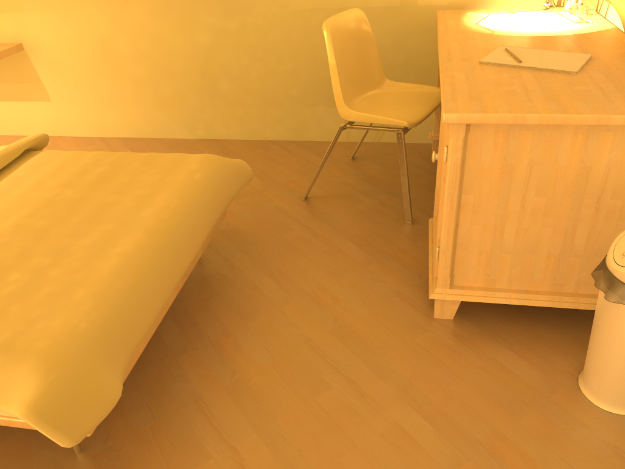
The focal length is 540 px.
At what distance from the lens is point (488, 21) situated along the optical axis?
2303mm

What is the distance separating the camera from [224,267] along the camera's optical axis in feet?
6.98

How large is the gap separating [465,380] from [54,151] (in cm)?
172

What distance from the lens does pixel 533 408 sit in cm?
148

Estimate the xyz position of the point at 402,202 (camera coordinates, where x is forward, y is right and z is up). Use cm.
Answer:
(248, 41, 15)

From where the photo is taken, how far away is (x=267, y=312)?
188 centimetres

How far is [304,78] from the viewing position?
9.72 ft

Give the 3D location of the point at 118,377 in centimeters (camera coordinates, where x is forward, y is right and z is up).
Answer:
(126, -45, -33)

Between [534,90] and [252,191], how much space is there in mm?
1471

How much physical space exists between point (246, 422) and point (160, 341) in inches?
18.3

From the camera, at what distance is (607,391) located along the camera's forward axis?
1.44 meters

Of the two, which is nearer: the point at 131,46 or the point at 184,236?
the point at 184,236

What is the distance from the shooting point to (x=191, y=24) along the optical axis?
2.91 metres

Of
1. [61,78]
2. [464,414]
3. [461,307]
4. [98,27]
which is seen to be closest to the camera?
[464,414]

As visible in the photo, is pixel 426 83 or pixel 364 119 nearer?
pixel 364 119

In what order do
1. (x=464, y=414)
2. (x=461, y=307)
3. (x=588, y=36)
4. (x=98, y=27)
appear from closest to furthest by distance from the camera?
1. (x=464, y=414)
2. (x=461, y=307)
3. (x=588, y=36)
4. (x=98, y=27)

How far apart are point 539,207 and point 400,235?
2.49ft

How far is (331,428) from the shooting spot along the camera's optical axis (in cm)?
146

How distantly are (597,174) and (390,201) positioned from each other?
3.62ft

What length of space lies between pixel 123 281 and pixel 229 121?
1968mm

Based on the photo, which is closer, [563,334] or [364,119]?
[563,334]

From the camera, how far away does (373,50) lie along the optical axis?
2.48 m

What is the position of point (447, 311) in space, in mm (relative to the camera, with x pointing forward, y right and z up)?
(1783, 445, -252)
